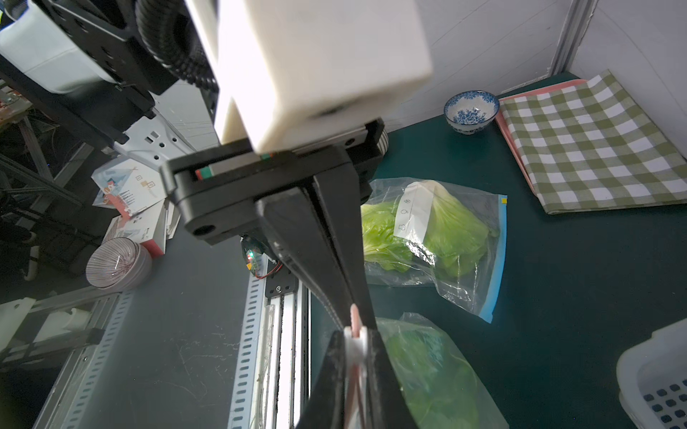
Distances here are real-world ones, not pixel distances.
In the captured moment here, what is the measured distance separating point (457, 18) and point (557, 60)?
31.9cm

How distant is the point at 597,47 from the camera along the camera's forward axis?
0.56 m

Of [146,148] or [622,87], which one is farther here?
[622,87]

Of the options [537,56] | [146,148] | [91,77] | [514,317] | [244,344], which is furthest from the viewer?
[537,56]

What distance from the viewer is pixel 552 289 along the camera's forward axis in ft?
1.26

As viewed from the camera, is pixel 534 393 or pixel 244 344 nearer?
pixel 534 393

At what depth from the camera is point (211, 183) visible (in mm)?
87

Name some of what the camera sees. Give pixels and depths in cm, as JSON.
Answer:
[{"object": "stiffer zip strip", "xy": [354, 314], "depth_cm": 9.9}]

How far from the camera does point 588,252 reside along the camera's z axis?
0.40 m

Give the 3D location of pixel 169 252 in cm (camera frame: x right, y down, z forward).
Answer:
(-50.6, 11.0, 66.5)

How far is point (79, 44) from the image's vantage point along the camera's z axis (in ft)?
0.69

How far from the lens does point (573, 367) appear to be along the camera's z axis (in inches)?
12.94

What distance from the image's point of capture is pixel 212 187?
0.09m

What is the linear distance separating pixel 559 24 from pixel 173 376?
1107 mm

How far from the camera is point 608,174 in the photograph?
45.1 centimetres

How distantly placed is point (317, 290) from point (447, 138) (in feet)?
2.03

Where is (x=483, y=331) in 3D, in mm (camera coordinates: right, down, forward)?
(205, 179, 378)

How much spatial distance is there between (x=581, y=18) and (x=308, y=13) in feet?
2.72
